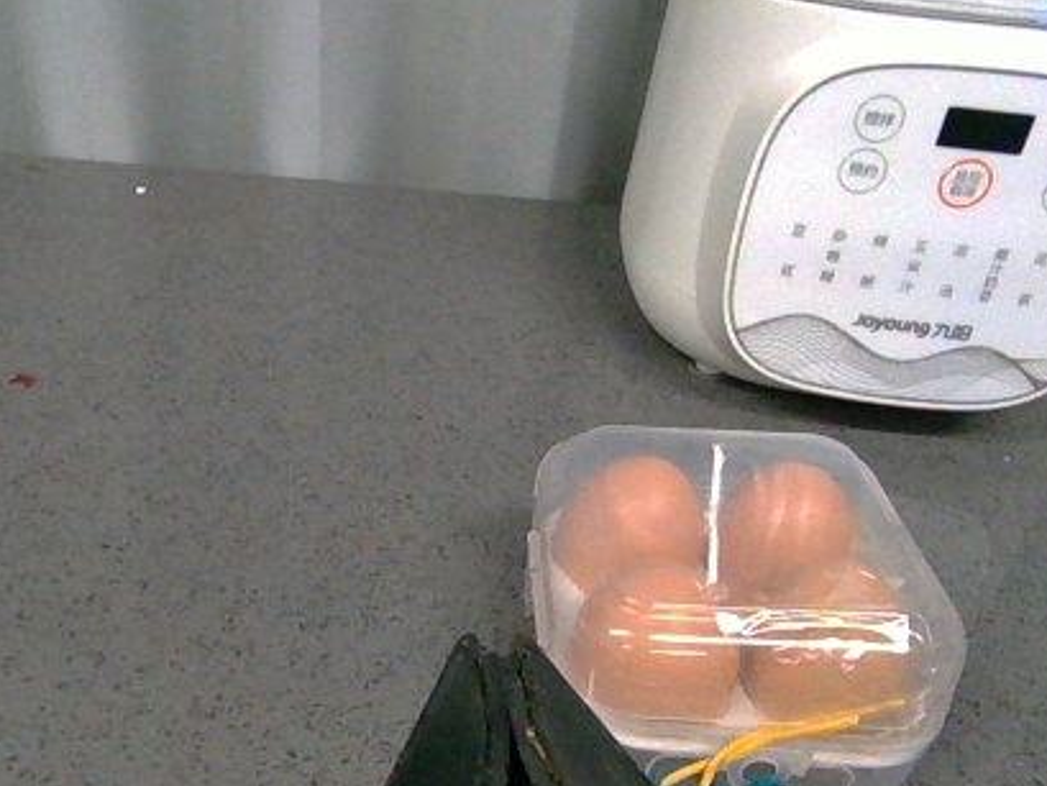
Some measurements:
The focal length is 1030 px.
Is the box at column 728, row 590 more than 17 centimetres in width? Yes or no? Answer: No.
Give the depth of the egg at column 636, row 513 relative to the camera. Give it in centimetres. Answer: 27.6
I'd like the distance from the camera to the box at column 728, row 590. Give it in centimetres. Answer: 24.9
Estimate the true distance between the egg at column 636, row 513 and the box at column 728, row 590. Give it in centimetres. Answer: 3.6
